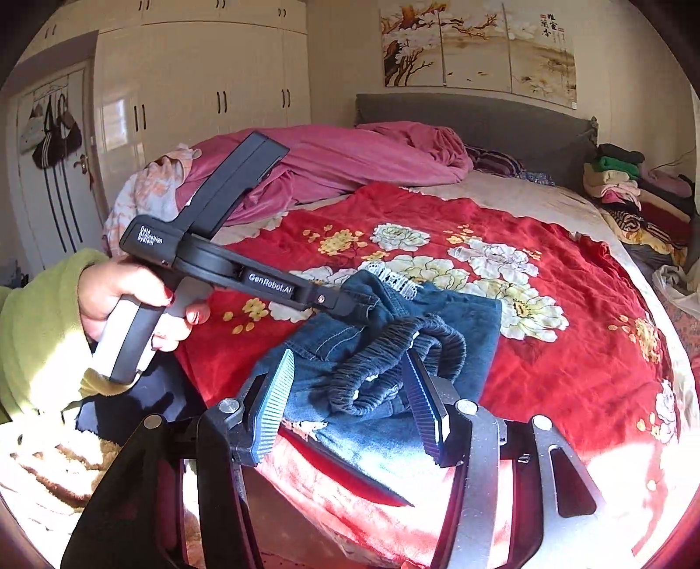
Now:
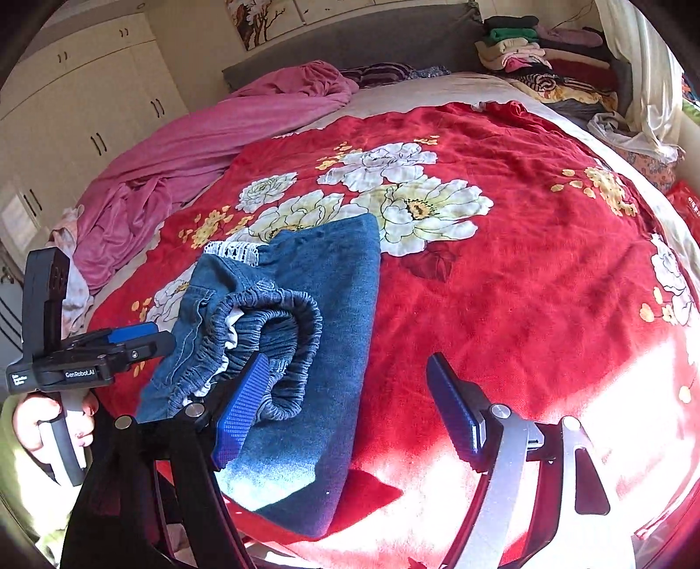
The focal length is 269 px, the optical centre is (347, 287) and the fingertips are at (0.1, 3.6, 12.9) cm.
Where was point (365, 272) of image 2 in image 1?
[493, 340]
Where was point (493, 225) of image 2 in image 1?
[567, 340]
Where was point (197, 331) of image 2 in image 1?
[362, 329]
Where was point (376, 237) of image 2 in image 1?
[500, 319]
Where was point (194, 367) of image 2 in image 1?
[372, 356]
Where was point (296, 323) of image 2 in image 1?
[440, 354]
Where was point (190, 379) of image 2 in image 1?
[371, 365]
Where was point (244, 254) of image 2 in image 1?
[403, 287]
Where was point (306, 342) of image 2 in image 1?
[450, 369]
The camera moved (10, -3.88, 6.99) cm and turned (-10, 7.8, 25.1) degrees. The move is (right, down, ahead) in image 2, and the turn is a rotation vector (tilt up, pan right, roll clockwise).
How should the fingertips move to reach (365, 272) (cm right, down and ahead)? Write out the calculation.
Same point in image 1: (493, 340)
Lens distortion: too large to triangulate
Estimated depth ≈ 18.9 cm
Right of the camera = (x - centre x) · depth / focal length = (365 - 347) · 18.9 / 269 = 1.3 cm
Down from the camera = (y - centre y) · depth / focal length = (272 - 287) · 18.9 / 269 = -1.1 cm
Offset = (right, down, depth) - fingertips = (1.3, -1.1, 18.9) - (0.1, 3.6, 12.9) = (1.2, -4.7, 6.0) cm
Between the fingers? no
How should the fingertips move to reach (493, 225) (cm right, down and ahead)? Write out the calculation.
Same point in image 1: (567, 340)
Lens distortion: too large to triangulate
Estimated depth ≈ 20.6 cm
Right of the camera ≈ 12.8 cm
Down from the camera ≈ -5.4 cm
Offset = (right, down, depth) - fingertips = (12.8, -5.4, 20.6) - (0.1, 3.6, 12.9) = (12.7, -9.0, 7.7) cm
Between the fingers? no
